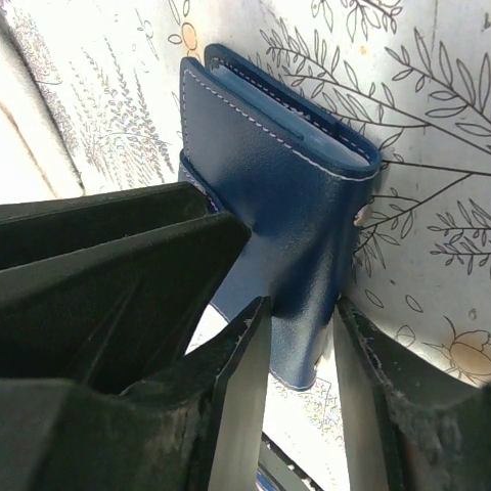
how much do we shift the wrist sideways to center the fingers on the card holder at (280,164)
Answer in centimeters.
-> 0.6 cm left.
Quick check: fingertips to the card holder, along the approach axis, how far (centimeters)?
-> 1.4 cm.
